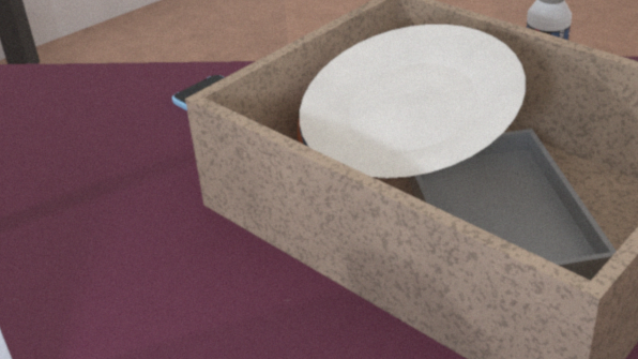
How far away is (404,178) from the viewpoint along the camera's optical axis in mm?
819

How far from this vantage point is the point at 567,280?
525 mm

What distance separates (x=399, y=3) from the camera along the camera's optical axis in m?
0.899

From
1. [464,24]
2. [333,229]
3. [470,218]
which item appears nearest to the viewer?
[333,229]

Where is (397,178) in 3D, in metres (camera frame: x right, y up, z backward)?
(0.078, 0.001, -0.820)

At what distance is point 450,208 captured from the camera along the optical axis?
77.2 cm

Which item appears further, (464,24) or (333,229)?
(464,24)

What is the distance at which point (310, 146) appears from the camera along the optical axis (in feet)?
2.420

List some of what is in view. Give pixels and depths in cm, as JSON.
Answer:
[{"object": "plate", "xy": [413, 100], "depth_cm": 76.4}]

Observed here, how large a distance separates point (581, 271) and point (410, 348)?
16.0cm

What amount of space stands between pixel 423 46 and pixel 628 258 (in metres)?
0.340

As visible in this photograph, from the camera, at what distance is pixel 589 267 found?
0.678m

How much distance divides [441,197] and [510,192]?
6.6cm

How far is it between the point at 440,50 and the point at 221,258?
0.946ft

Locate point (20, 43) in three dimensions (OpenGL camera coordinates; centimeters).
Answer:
(-94.6, 43.2, -264.7)

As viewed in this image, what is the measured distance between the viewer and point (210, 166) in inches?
30.16

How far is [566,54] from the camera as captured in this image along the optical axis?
78.1 centimetres

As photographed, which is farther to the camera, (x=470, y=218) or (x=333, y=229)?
(x=470, y=218)
